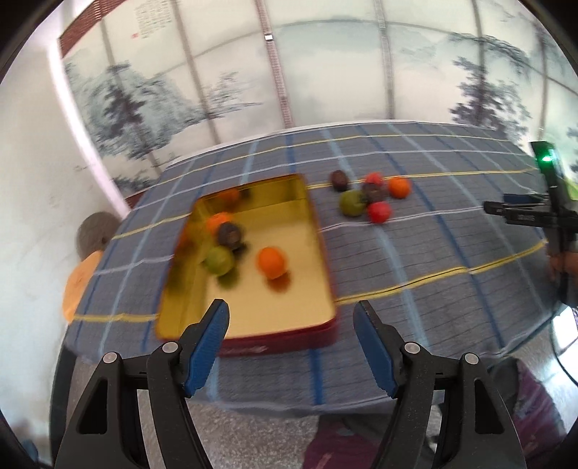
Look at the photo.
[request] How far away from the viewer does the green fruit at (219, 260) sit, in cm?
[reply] 25.3 centimeters
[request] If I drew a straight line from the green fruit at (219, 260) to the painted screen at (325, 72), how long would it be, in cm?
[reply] 92.3 centimeters
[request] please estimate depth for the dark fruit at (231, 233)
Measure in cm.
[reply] 28.4 centimeters
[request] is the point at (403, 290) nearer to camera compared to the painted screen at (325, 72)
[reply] yes
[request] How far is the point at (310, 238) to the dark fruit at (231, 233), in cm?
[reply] 10.4 centimeters
